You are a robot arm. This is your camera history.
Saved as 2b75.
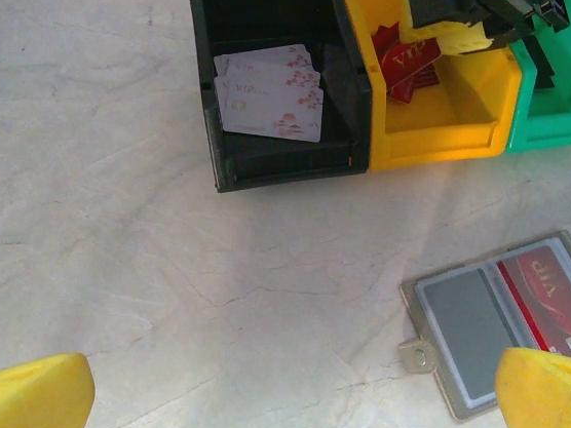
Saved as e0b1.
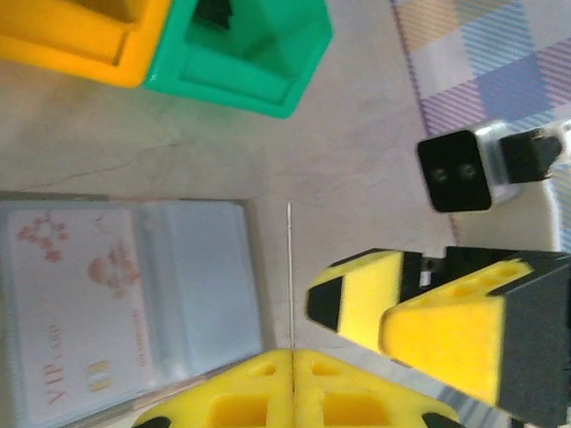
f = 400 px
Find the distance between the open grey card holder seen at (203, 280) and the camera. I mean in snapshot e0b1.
The open grey card holder seen at (203, 280) sits about 23.2 centimeters away.

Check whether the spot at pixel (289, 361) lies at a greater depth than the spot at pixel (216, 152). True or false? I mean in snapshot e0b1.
False.

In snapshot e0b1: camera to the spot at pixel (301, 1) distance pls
About 27.9 centimeters.

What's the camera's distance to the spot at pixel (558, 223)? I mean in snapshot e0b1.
Maybe 18.0 centimeters.

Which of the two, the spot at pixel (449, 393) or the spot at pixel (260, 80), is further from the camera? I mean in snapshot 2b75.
The more distant is the spot at pixel (260, 80).

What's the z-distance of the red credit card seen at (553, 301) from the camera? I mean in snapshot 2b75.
It's about 31.1 centimeters away.

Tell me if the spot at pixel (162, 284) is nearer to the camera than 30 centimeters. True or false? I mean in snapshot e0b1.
True.

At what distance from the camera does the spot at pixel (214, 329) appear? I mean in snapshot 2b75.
29.5 centimeters from the camera.

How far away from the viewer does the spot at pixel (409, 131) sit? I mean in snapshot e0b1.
It's 57.2 centimeters away.

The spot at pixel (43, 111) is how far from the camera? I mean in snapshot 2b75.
The depth is 35.3 centimeters.

